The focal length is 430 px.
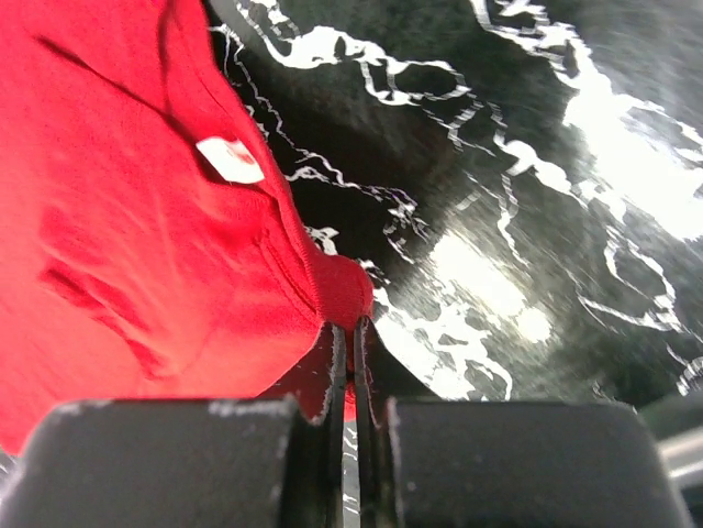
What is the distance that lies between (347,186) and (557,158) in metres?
0.094

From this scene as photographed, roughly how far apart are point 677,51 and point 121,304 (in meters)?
0.321

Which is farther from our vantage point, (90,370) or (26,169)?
(90,370)

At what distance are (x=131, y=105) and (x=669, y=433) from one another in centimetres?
32.1

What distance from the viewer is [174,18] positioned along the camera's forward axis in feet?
0.644

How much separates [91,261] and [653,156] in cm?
31.5

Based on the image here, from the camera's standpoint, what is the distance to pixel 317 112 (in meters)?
0.198

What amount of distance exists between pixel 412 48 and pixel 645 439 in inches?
6.76

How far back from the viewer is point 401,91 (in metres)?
0.181

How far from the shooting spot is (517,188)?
183mm

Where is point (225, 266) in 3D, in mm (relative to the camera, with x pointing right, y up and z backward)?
(-74, 1, -245)

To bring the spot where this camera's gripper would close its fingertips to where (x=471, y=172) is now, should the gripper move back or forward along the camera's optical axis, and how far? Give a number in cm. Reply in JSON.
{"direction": "forward", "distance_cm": 3.7}

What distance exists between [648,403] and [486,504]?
0.232 meters

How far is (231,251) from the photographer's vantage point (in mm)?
239

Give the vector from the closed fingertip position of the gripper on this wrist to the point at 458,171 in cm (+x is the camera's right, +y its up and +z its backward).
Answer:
(4.7, 6.2, -3.9)

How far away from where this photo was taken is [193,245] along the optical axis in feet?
0.808

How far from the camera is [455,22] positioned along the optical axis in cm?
16.2

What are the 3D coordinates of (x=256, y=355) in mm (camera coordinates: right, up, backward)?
(-61, -54, -265)

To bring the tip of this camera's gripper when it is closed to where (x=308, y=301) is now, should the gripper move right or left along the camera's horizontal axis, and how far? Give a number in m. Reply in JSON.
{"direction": "left", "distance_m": 0.024}

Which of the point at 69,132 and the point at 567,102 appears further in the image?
the point at 69,132

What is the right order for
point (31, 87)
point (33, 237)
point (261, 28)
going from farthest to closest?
point (33, 237) > point (31, 87) > point (261, 28)

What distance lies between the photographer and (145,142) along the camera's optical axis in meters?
0.227

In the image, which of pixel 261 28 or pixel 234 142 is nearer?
pixel 261 28

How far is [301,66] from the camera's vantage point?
0.190 m

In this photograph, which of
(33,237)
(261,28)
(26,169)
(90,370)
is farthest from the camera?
(90,370)

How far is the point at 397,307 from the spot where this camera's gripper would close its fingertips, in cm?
9.0

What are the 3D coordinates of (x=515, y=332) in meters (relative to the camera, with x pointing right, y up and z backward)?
(0.081, -0.032, -0.218)
